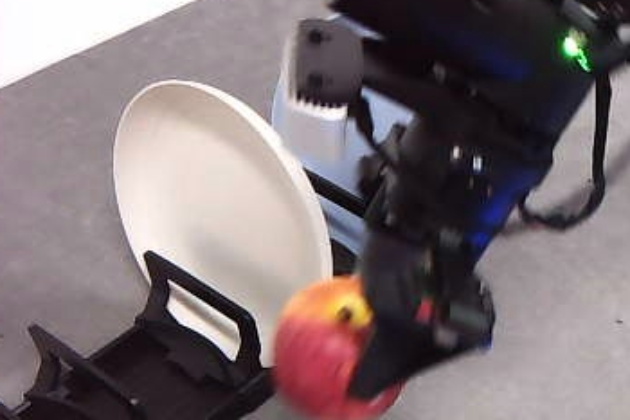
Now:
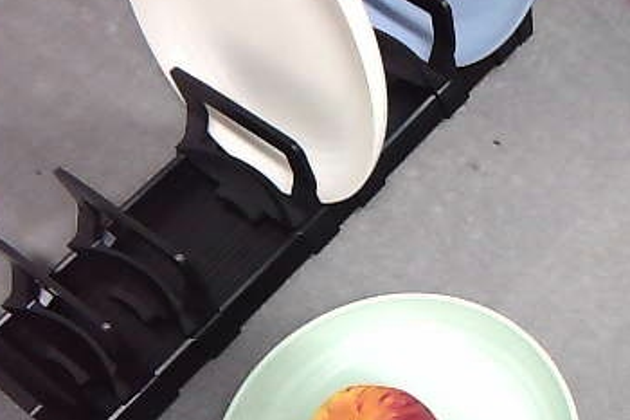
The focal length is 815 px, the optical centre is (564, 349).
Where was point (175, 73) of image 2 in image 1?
[147, 255]
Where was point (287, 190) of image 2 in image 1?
[232, 356]
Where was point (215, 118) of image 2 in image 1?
[175, 294]
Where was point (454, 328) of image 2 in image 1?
out of view
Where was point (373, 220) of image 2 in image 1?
hidden
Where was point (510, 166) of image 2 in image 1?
hidden
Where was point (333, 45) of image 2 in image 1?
[291, 238]
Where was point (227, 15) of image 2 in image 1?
[201, 213]
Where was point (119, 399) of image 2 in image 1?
out of view
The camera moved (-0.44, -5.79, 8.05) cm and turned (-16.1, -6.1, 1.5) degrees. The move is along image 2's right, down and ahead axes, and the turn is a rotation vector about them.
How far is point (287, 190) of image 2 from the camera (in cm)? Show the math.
Same point in image 1: (232, 356)
Lens distortion: small
With the camera's turn undone = (232, 356) rotated by (16.1, 6.1, -1.5) degrees = (317, 133)
Parallax in y = 133 - 190 = -57 px
Pixels from centre = 133 - 349 = -216 px
Depth = (focal length * move down - pixels from centre * move ahead) / parallax = (815 * (-5.79) - (-216) * 8.05) / (-57) = (-4718.85 - (-1738.8)) / (-57) = -2980.05 / (-57) = 52.3 cm
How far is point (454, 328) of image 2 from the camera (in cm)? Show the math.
Same point in image 1: out of view, so can't triangulate
Estimated depth ≈ 48.0 cm
